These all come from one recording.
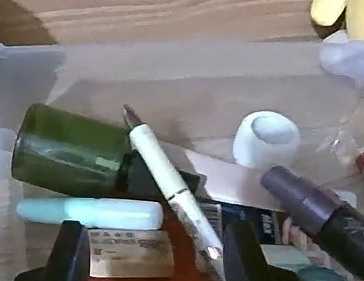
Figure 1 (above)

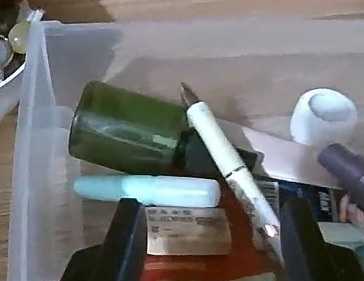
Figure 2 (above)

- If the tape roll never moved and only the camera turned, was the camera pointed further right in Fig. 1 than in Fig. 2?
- yes
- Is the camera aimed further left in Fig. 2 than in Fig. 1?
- yes
